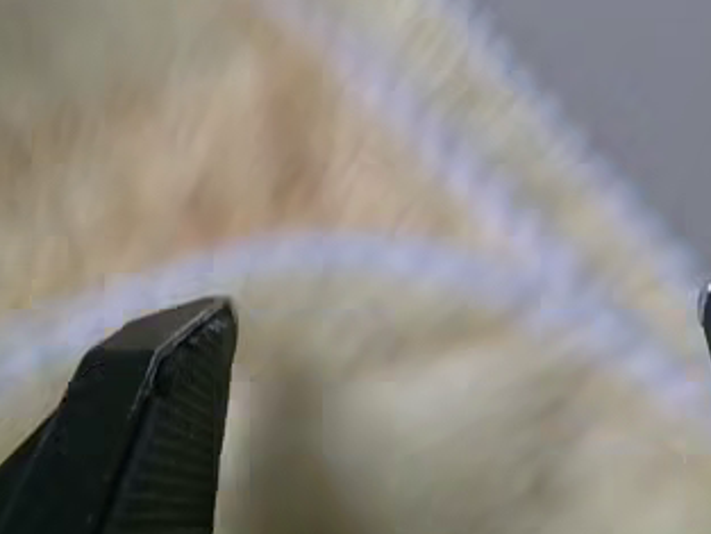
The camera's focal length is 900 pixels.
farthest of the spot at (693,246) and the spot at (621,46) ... The spot at (621,46).
